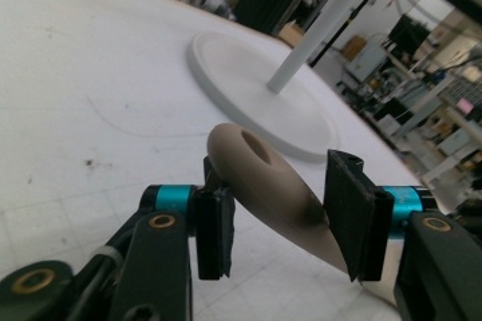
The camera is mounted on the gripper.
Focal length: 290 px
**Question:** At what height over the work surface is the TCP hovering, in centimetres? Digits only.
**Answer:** 6.5

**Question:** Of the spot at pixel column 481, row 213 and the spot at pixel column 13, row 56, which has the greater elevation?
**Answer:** spot at pixel column 481, row 213

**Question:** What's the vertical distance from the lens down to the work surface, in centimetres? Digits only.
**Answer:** 12.5

